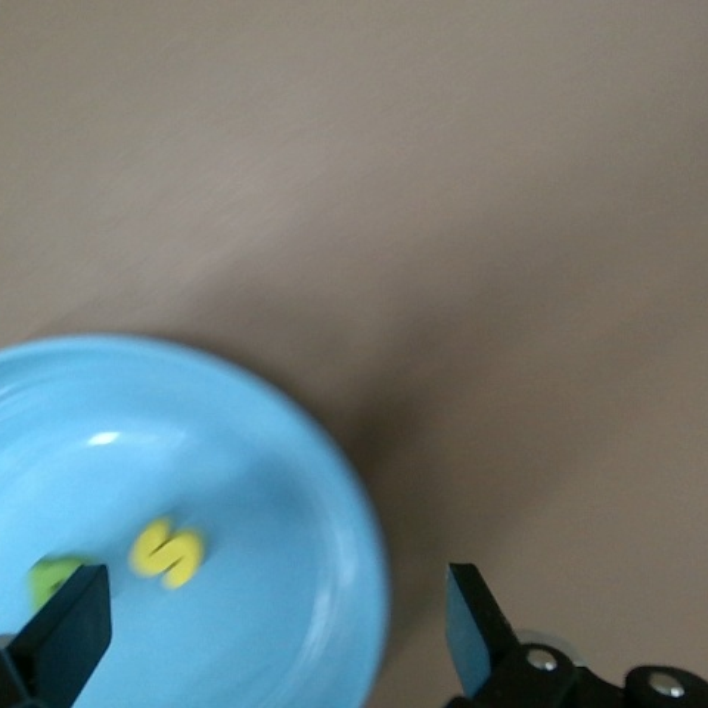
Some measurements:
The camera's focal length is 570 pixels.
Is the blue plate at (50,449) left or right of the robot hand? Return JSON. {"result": "left"}
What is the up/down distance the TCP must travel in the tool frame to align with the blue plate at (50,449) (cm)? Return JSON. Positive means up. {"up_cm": 2.6}
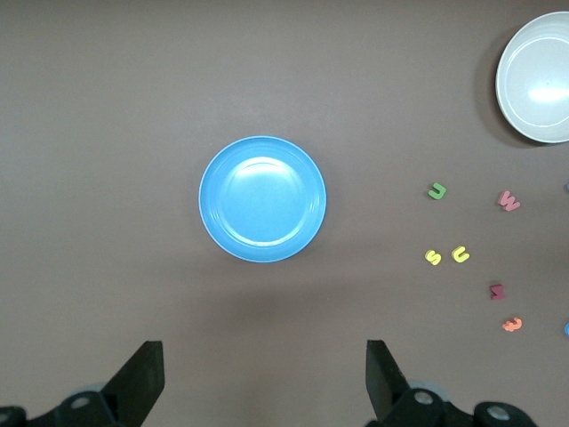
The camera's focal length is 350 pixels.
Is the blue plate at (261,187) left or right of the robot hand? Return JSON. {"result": "left"}
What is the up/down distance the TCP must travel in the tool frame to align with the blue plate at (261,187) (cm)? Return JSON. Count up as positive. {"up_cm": 7.6}
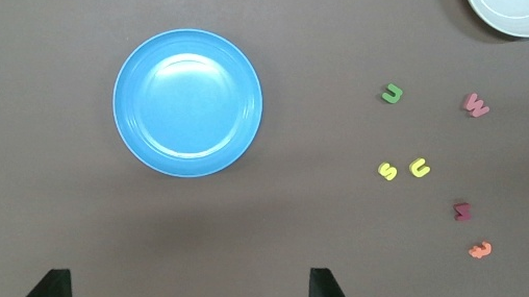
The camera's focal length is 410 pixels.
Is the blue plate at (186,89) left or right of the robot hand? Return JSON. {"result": "left"}
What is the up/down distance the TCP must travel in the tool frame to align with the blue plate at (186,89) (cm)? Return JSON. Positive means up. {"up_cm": 7.6}
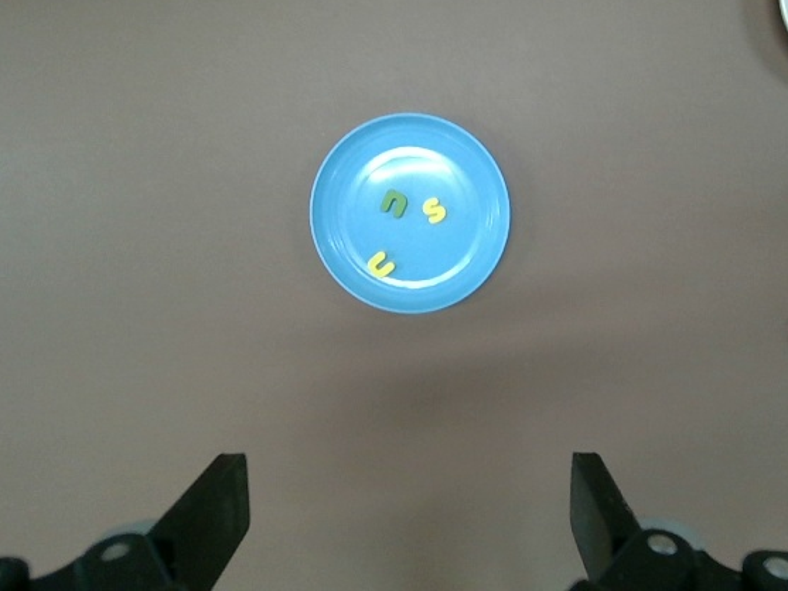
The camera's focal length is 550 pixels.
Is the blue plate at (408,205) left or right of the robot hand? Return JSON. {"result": "left"}
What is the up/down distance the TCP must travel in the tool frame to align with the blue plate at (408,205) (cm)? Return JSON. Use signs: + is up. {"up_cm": 8.0}
